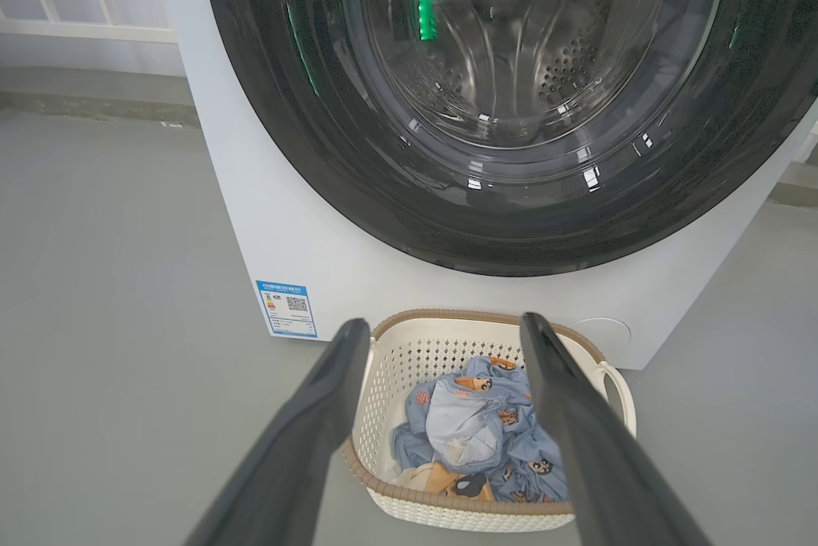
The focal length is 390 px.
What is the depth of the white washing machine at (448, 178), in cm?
39.0
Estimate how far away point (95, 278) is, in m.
0.622
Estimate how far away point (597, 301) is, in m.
0.487
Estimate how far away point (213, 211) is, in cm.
80.0
